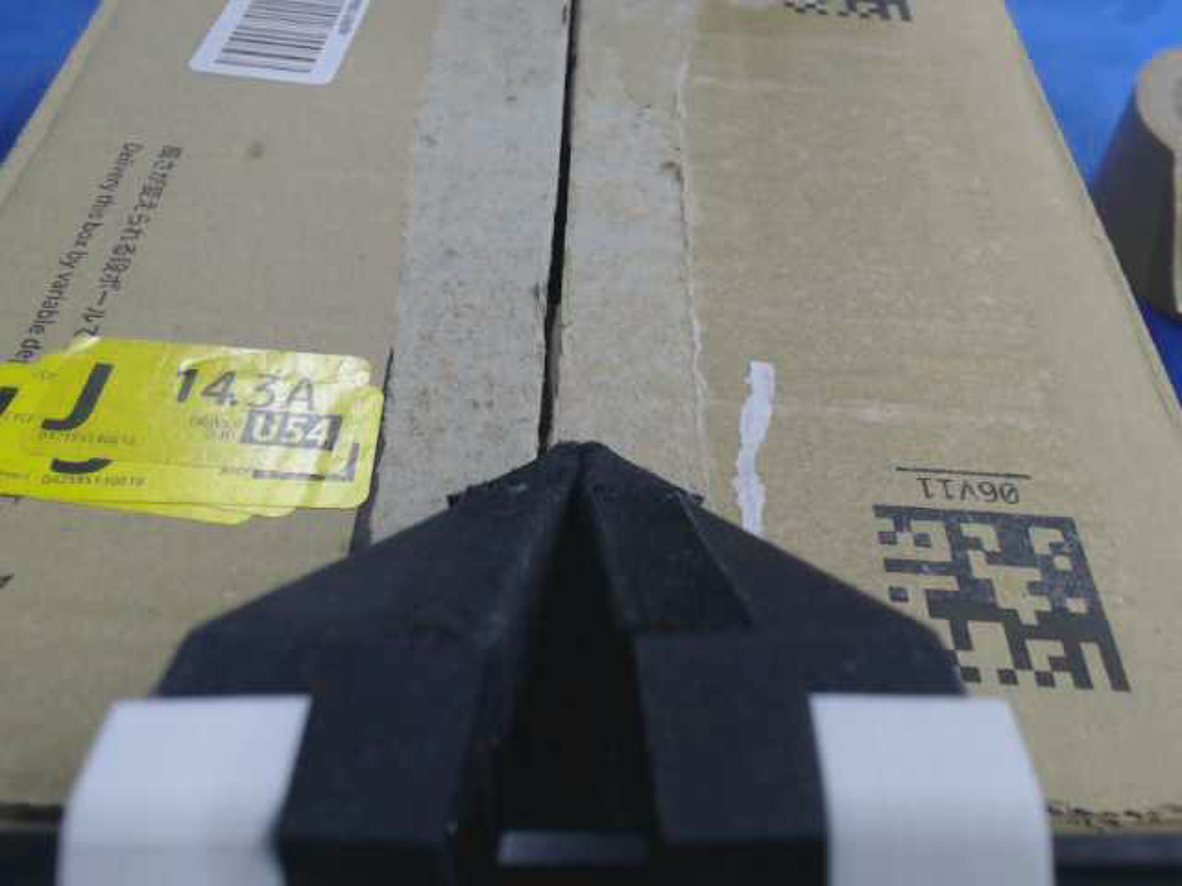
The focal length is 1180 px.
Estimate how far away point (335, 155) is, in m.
0.19
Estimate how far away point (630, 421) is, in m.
0.17
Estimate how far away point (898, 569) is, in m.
0.16
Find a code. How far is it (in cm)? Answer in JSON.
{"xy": [1003, 582], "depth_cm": 16.0}
